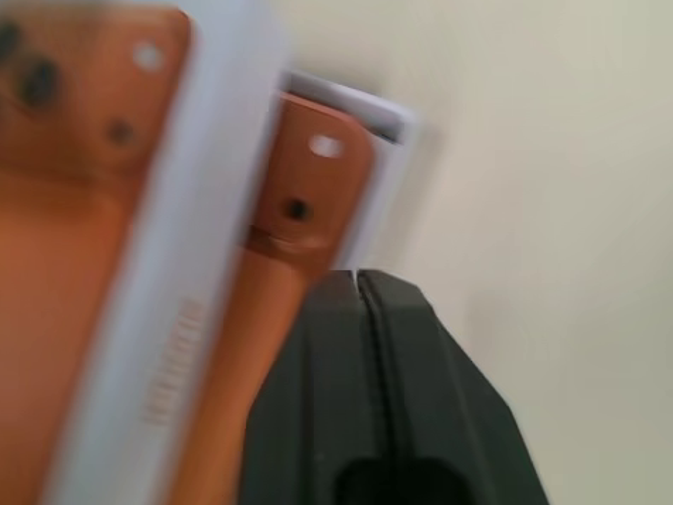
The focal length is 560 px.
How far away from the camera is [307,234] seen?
0.464 feet

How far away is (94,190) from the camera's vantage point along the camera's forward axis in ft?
0.39

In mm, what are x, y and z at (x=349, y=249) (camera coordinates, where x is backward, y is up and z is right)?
(-148, 1, 3)

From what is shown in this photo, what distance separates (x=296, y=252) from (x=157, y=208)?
40mm

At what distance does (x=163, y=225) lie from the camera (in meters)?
0.11

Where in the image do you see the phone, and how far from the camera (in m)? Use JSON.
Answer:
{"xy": [294, 212], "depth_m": 0.142}

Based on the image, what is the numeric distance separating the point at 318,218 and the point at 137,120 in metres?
0.05

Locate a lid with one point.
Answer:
(74,262)

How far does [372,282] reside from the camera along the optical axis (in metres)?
0.08

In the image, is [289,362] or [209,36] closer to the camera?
[289,362]

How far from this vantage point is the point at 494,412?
0.06 m

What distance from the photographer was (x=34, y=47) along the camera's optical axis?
0.12 metres

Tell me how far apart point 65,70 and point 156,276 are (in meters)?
0.05

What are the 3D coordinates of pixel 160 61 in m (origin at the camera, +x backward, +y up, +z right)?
(-0.117, 0.041, -0.038)

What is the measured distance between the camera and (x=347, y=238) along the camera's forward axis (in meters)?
0.14

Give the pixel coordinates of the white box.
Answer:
[388,142]

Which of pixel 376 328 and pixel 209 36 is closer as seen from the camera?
pixel 376 328

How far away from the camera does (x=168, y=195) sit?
113 mm
